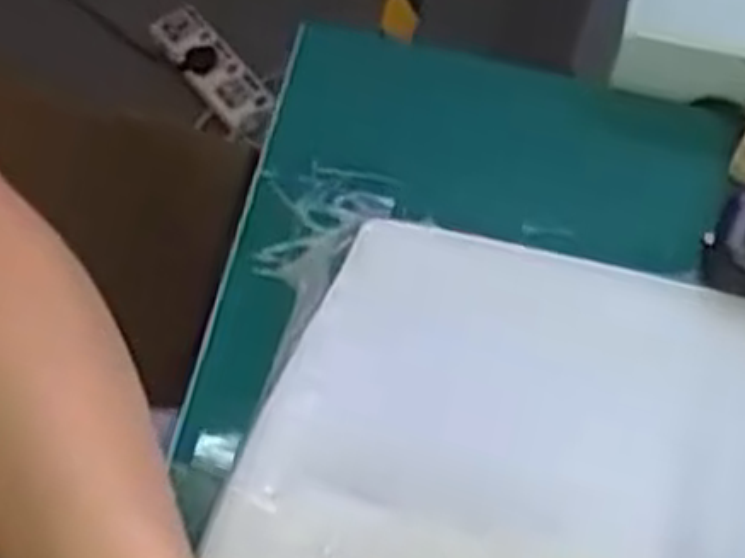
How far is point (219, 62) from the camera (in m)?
1.532
